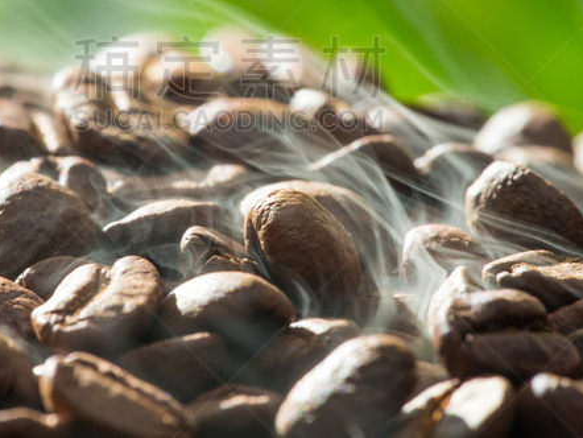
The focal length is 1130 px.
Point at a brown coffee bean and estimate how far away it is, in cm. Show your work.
Location: (110, 399)
Opposite edges: (41, 374), (194, 432)
Size in pixels = √((194 − 41)² + (432 − 374)²) = 164 px
Real size ≈ 1.1 cm
Distance from the camera = focal length × real size ÷ size in pixels = 1130 × 1.1 ÷ 164 = 7.6 cm
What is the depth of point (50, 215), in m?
0.100
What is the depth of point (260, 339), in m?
0.086
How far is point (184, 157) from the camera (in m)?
0.118
